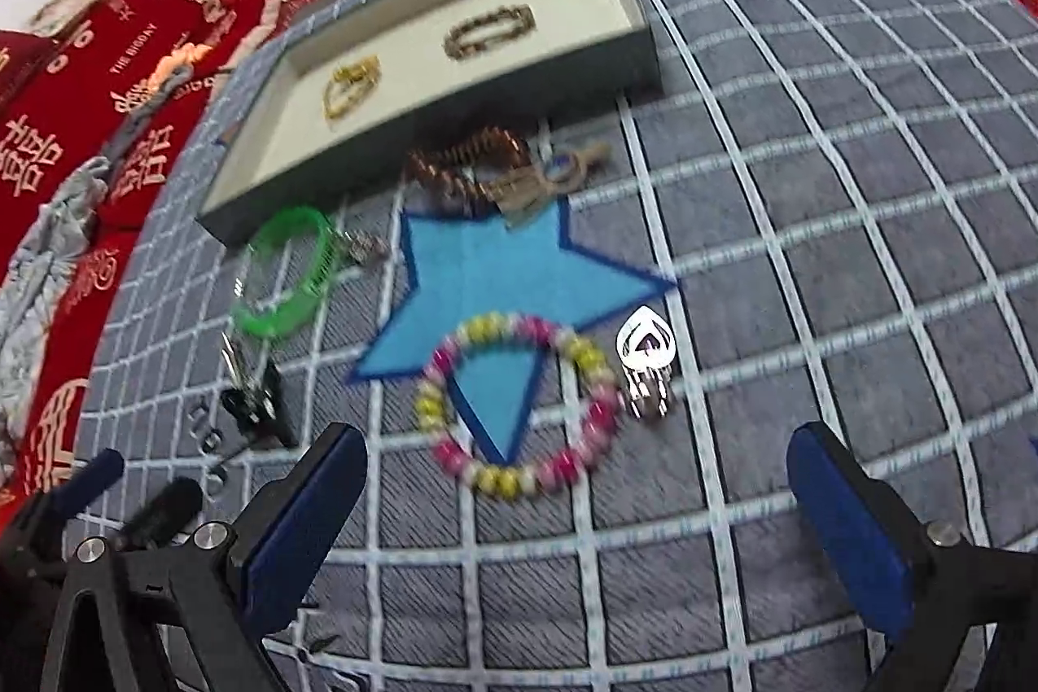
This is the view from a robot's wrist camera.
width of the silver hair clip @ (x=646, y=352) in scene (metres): 0.017
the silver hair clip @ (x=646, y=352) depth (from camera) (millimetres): 157
